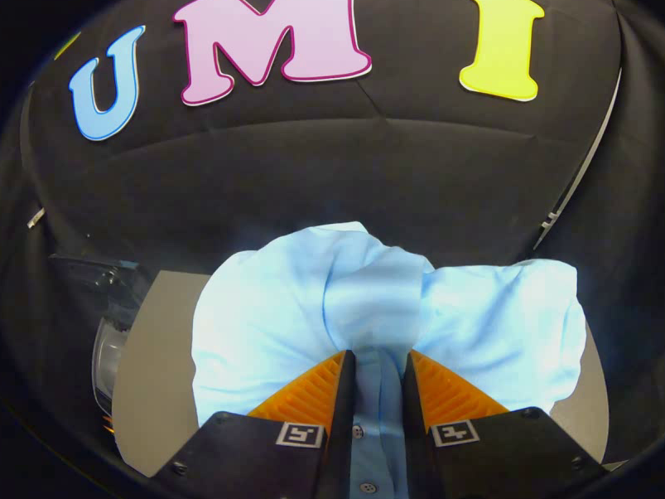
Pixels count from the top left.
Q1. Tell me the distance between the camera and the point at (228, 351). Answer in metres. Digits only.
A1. 0.157

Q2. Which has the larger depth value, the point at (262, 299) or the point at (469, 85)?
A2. point at (469, 85)

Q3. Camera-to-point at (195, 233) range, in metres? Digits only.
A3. 0.666

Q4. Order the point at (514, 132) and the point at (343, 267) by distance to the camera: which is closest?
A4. point at (343, 267)

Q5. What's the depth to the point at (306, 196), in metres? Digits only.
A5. 0.558

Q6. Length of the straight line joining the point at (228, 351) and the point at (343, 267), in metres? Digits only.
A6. 0.102

